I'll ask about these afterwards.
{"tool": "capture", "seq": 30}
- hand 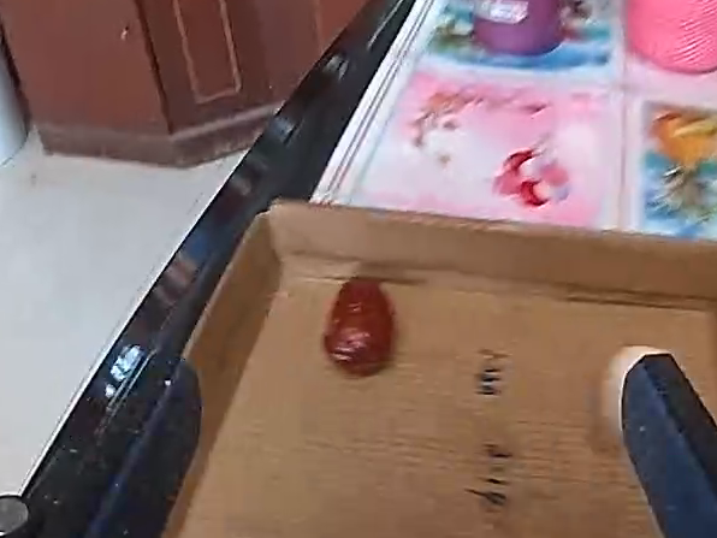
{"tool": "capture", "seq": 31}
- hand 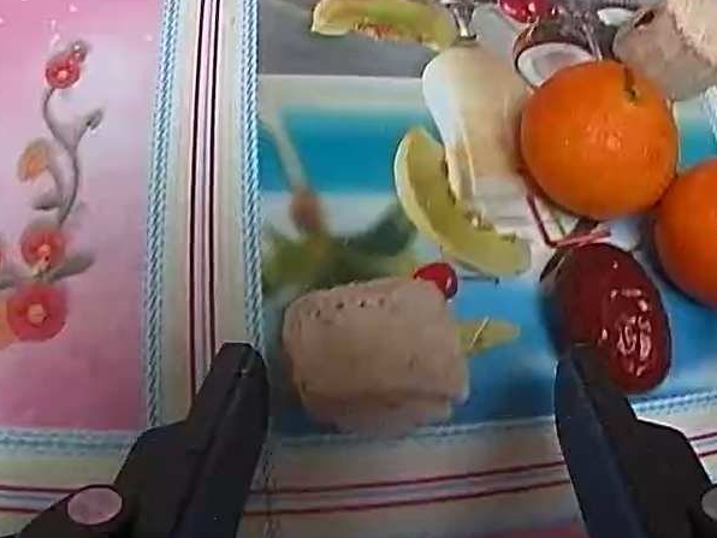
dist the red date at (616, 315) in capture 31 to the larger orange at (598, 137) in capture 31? 3.7 cm.
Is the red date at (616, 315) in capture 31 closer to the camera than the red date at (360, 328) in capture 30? Yes.
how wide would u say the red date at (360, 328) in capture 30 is 2.9 cm.
